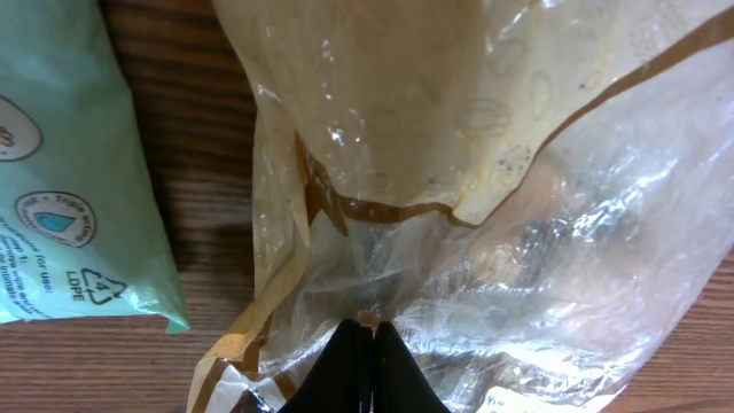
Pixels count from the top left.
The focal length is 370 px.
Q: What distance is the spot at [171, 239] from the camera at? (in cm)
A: about 10.1 cm
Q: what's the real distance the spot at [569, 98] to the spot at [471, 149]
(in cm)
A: about 2.7 cm
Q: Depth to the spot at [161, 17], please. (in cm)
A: about 7.5 cm
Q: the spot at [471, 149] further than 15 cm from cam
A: no
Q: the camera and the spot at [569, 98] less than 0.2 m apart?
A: yes
